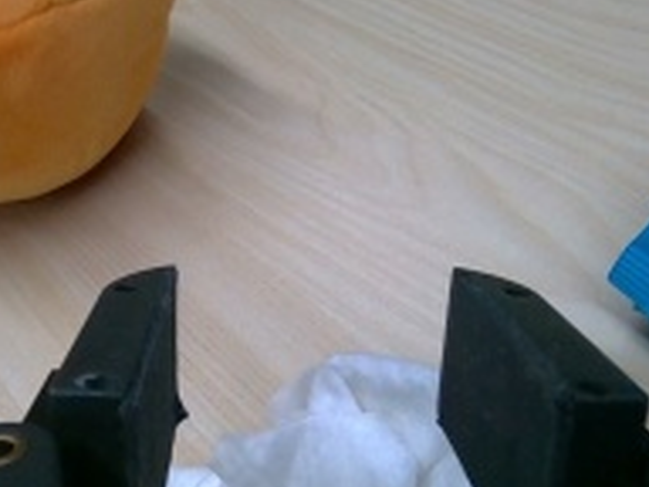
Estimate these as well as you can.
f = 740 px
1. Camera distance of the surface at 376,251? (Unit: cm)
The camera is 21.8 centimeters from the surface at 376,251.
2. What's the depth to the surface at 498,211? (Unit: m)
About 0.223 meters from the camera.
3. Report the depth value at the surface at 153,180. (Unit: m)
Roughly 0.249 meters.
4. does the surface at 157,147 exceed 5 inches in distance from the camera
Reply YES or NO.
YES
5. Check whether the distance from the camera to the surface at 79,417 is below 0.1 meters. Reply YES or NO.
YES
